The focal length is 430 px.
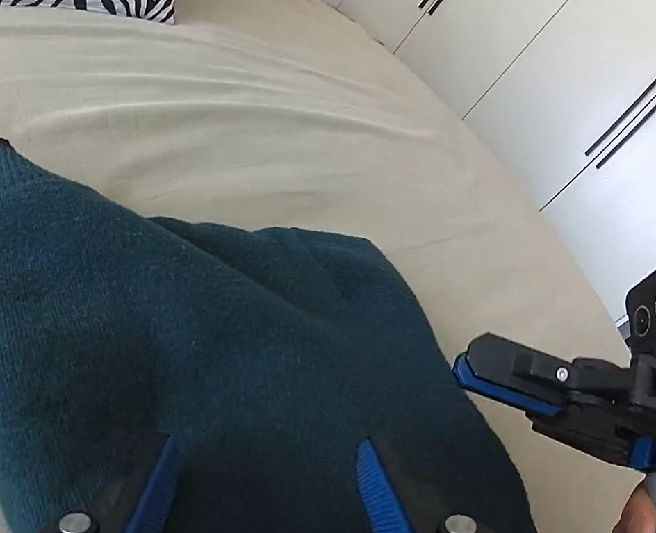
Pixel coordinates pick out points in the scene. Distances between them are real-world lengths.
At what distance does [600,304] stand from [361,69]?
0.68 metres

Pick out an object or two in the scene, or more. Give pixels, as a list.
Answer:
- dark teal knitted garment (211, 379)

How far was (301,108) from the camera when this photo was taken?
0.48 metres

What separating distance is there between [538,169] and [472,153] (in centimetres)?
104.7

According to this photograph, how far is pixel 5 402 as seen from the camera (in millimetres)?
112

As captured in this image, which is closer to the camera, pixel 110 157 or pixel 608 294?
pixel 110 157

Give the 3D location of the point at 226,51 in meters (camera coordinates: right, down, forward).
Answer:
(-0.125, -0.296, 0.514)

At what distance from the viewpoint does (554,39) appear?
1481 millimetres

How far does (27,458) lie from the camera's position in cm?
10.3

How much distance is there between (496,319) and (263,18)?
69.8cm

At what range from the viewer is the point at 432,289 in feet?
1.23

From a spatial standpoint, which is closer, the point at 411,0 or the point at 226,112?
the point at 226,112

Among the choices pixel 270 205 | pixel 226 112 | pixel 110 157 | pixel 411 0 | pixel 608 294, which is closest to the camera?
pixel 110 157

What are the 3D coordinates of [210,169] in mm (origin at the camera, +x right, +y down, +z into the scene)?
(-86, -75, 308)

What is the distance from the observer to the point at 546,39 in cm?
150.8

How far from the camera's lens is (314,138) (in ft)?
1.44

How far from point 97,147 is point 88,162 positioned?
2.2cm

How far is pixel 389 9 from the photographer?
202.5 centimetres
